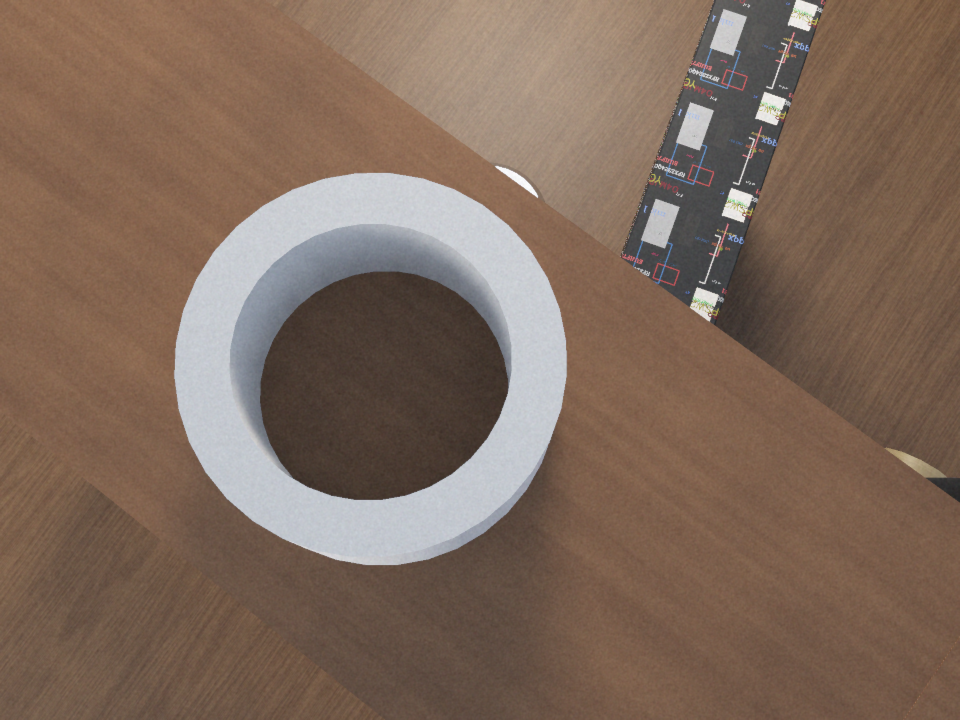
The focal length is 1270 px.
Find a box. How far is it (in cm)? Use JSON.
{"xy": [720, 147], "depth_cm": 62.8}
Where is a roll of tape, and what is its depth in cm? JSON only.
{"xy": [321, 255], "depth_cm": 36.7}
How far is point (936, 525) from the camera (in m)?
0.381
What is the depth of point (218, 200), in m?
0.402
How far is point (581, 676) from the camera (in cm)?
37.2
